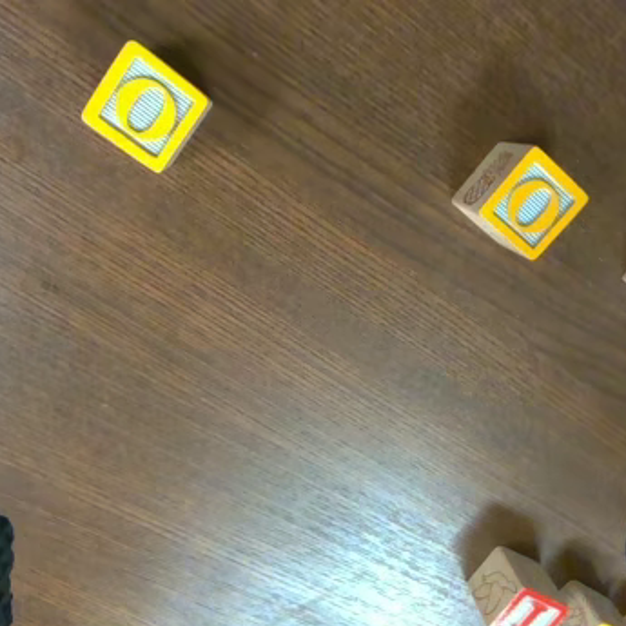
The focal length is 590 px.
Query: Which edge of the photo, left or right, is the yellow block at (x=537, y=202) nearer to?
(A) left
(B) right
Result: (B) right
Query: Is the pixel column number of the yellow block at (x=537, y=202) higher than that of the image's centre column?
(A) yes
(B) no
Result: (A) yes
